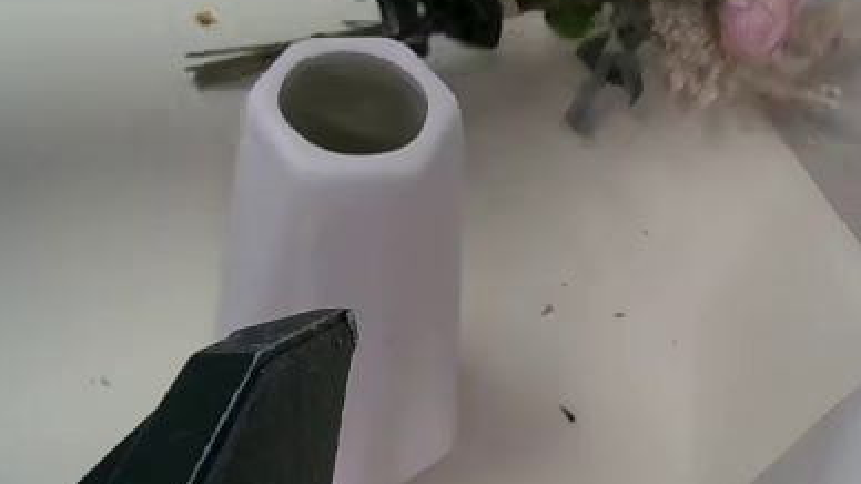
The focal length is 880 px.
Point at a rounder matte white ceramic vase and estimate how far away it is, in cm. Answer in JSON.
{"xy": [345, 212], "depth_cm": 18.7}
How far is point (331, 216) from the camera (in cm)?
18.7
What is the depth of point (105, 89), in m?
0.36
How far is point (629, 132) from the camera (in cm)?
44.1
